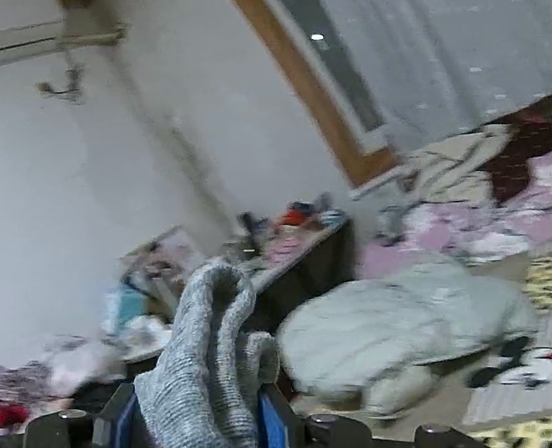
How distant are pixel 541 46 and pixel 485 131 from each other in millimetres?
335

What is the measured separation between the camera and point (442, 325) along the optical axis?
2.837 ft

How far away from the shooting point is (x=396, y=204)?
1.662 metres

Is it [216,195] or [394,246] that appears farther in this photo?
[216,195]

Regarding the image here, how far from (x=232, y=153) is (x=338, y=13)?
2.742ft

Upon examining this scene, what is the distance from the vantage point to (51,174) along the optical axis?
1899 millimetres

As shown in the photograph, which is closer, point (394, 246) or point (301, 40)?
point (394, 246)

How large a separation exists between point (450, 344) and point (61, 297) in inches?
55.46

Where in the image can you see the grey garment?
(211,358)

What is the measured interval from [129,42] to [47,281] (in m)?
1.271

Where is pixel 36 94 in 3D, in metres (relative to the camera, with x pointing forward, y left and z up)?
(1.997, 1.017, 0.590)

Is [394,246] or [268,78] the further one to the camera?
[268,78]

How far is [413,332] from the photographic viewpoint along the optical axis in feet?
2.856

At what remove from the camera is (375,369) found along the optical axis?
0.844 metres

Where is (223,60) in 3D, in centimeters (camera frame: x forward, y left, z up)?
(209.9, 20.7, 70.2)

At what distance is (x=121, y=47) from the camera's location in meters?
2.363

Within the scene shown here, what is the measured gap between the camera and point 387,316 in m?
0.936

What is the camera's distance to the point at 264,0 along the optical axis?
6.265 ft
